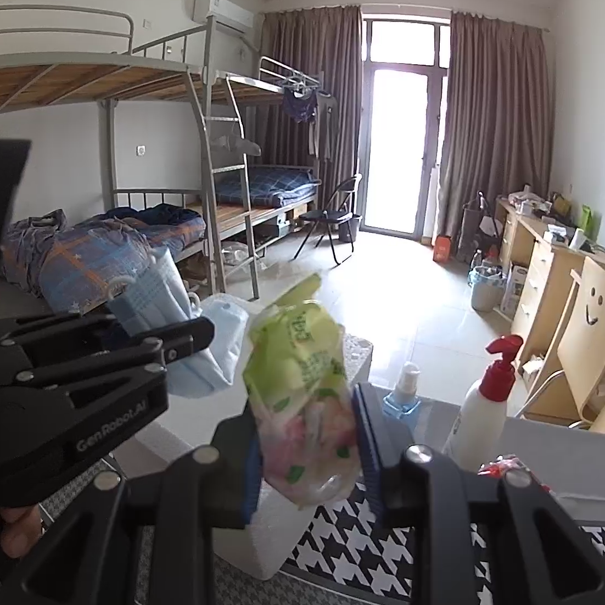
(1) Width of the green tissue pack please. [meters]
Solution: 0.033 m
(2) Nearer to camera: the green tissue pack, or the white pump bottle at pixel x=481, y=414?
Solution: The green tissue pack
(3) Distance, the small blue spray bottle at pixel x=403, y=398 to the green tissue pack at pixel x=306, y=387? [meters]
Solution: 0.236 m
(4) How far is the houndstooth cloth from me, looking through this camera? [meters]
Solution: 0.244 m
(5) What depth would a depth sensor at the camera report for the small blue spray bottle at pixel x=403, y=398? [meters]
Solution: 0.309 m
